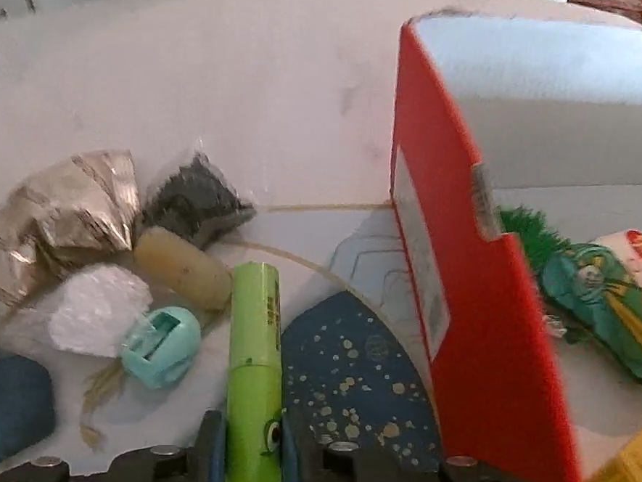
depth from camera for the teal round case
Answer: 23.3 cm
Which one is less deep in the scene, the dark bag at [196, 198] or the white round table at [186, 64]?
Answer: the dark bag
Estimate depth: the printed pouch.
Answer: 19.8 cm
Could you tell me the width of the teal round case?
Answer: 3.0 cm
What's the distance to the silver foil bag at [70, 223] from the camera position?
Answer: 25.5 cm
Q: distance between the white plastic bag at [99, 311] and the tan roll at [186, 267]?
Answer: 4.5 cm
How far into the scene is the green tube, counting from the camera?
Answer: 15.2 cm
